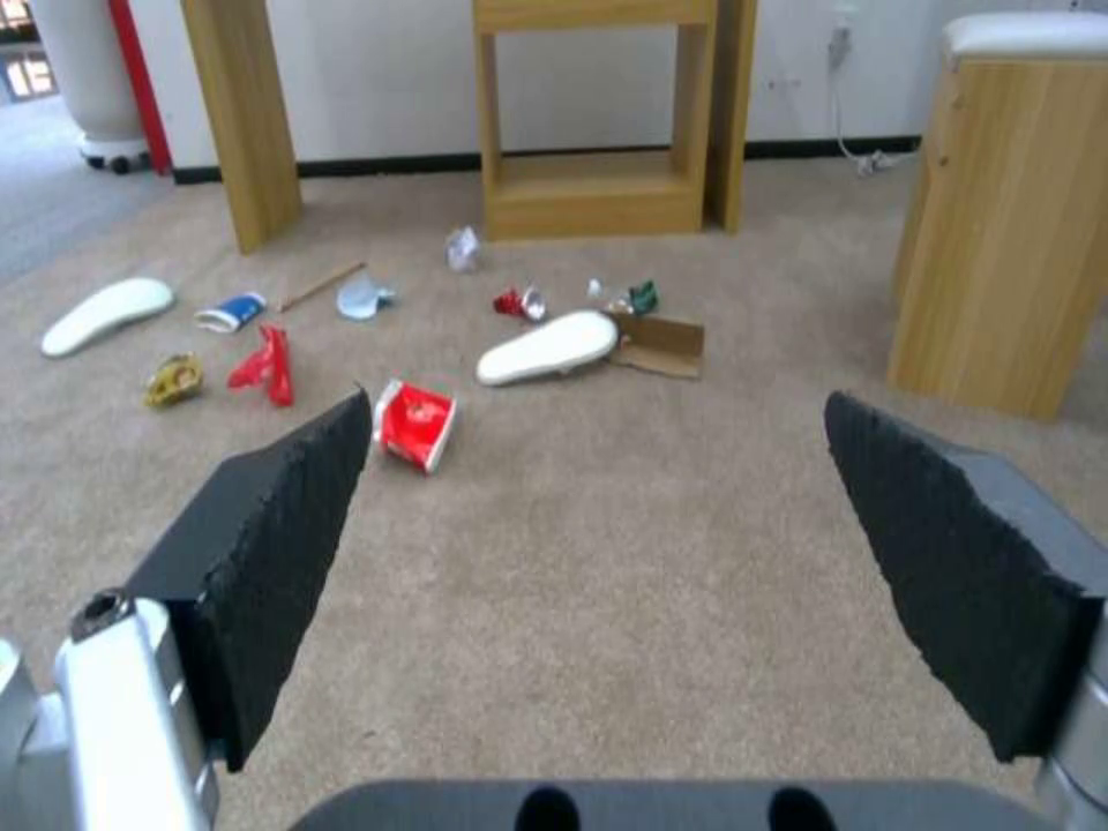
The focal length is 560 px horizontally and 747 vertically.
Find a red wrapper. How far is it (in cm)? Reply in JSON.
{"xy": [413, 419], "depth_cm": 84.9}
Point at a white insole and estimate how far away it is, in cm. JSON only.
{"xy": [575, 338], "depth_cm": 98.8}
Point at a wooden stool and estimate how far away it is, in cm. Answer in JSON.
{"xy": [1002, 267], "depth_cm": 80.7}
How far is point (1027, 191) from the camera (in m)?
0.766
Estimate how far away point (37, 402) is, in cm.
100.0
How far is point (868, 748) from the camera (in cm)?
51.8
